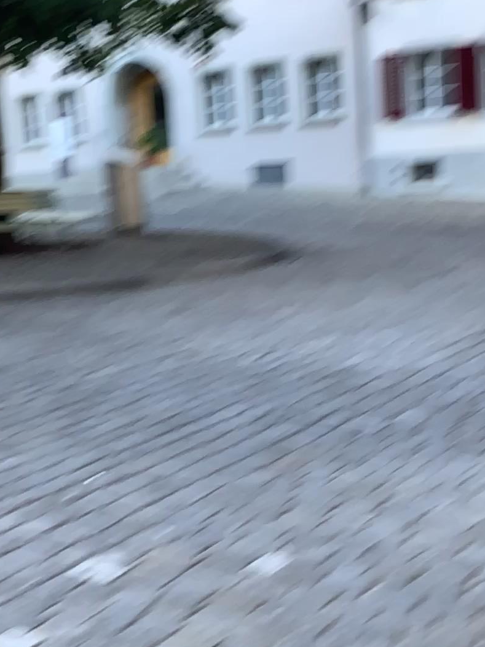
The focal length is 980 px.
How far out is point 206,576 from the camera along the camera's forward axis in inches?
117

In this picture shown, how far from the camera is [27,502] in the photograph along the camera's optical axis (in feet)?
11.9

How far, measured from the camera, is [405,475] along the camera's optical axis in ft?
12.6

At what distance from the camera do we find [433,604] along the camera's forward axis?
9.10 ft

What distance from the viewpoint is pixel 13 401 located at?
4.95 m

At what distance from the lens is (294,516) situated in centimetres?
343

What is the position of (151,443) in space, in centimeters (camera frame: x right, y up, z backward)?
(-40, -52, -432)

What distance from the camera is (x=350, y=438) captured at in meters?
4.32

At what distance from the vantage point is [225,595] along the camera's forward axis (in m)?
2.84

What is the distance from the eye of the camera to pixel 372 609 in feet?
9.01
